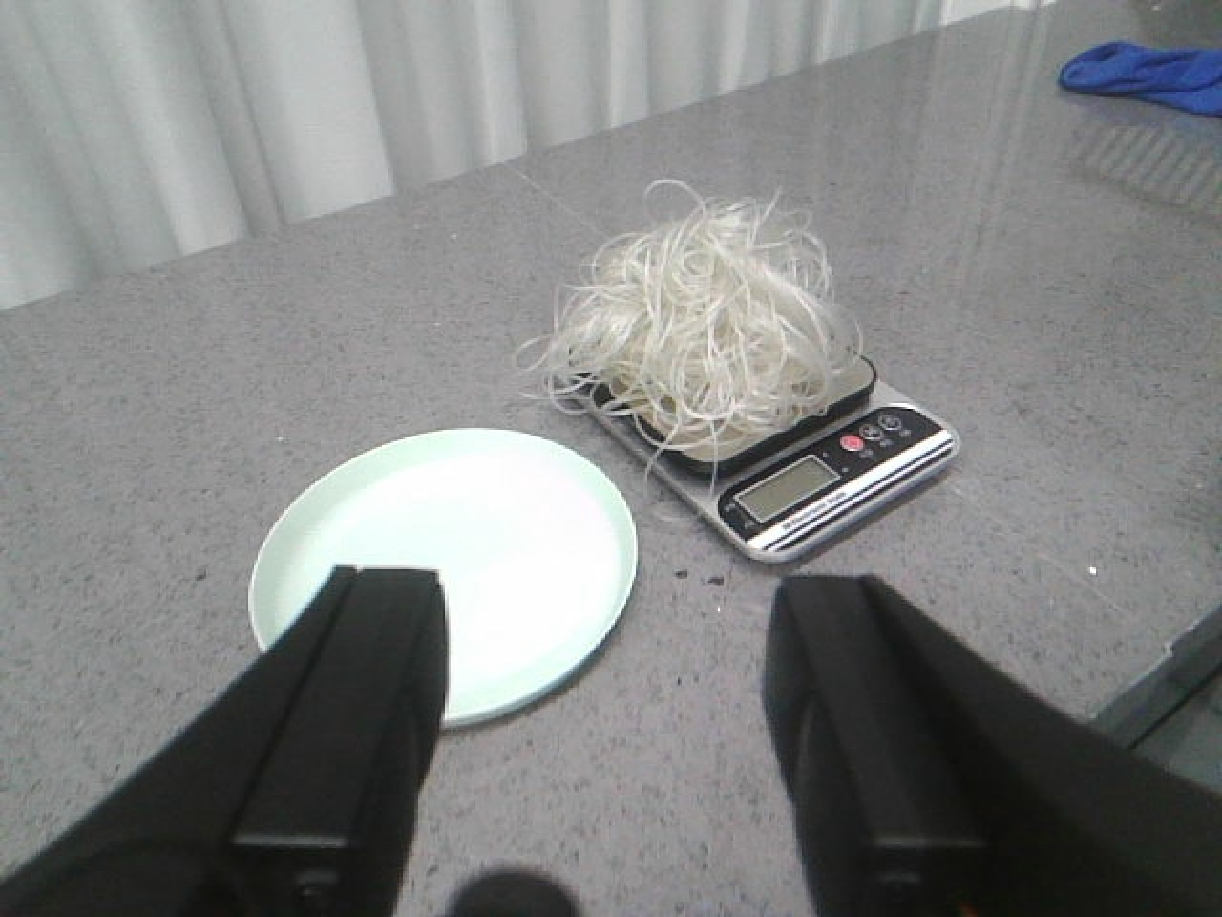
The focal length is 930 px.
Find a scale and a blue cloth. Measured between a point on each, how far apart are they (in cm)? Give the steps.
Scale: pixel (783, 491), depth ≈ 47.5 cm
Blue cloth: pixel (1180, 77), depth ≈ 88.8 cm
Offset in the image plane ≈ 57.3 cm
Depth offset = 88.8 - 47.5 = 41.3 cm
Distance = √(offset in the image plane² + depth offset²) = √(57.3² + 41.3²) = 70.6 cm
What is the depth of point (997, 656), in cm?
42.1
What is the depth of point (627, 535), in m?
0.460
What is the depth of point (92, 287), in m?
0.698
